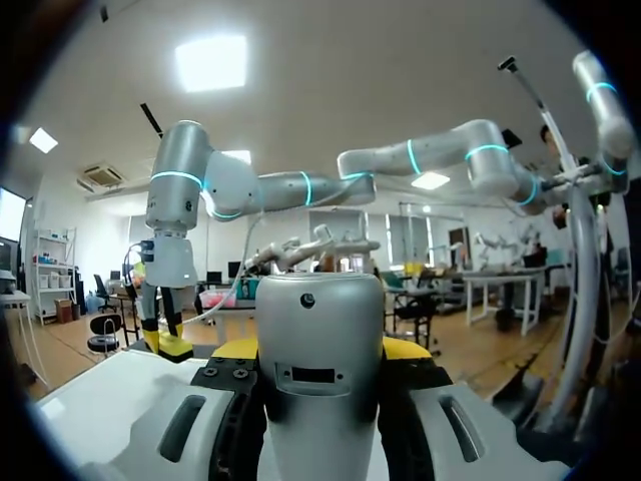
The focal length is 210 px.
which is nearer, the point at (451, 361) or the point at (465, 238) the point at (451, 361)
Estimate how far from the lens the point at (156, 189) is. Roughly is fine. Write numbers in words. twenty-four centimetres
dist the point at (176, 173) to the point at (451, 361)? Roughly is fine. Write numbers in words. two hundred thirty-three centimetres
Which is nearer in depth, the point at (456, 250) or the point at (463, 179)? the point at (463, 179)
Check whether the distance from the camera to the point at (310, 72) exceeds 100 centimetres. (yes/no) yes
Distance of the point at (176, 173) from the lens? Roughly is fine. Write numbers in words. twenty-six centimetres
